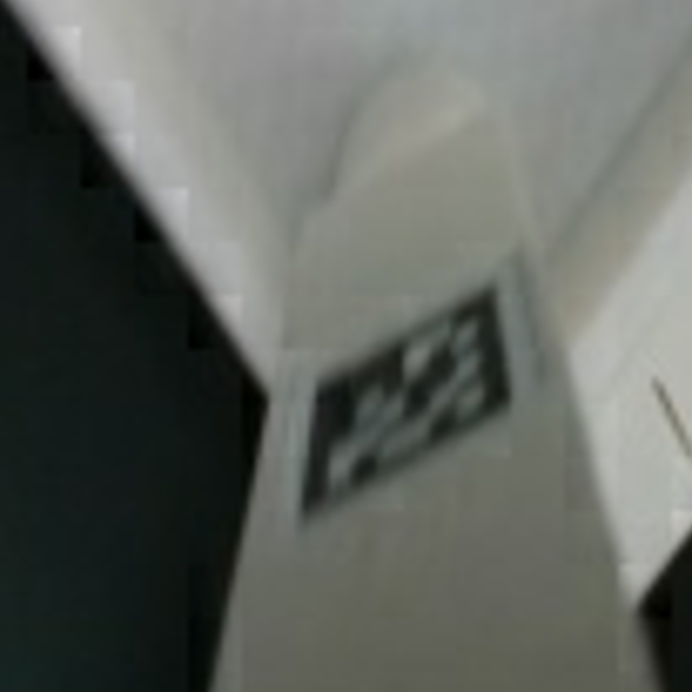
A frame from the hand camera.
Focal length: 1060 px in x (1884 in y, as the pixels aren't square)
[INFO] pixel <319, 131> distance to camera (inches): 7
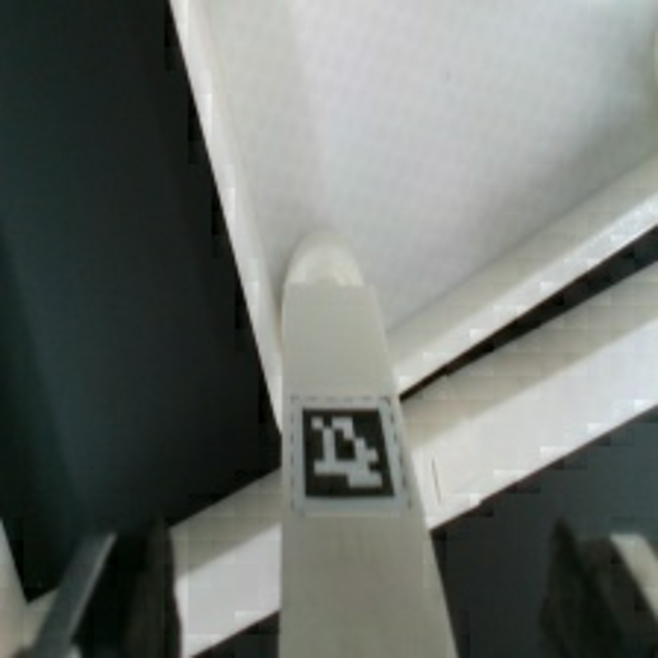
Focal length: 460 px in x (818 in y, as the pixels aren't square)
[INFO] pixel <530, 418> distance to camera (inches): 7
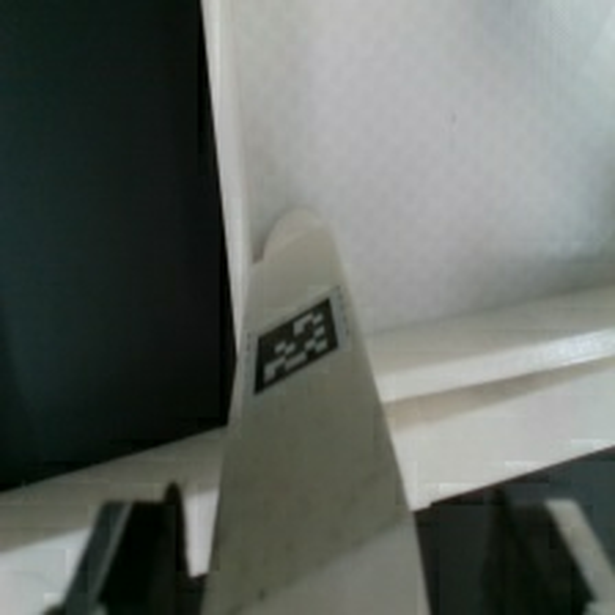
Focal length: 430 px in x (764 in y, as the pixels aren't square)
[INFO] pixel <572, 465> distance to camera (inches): 8
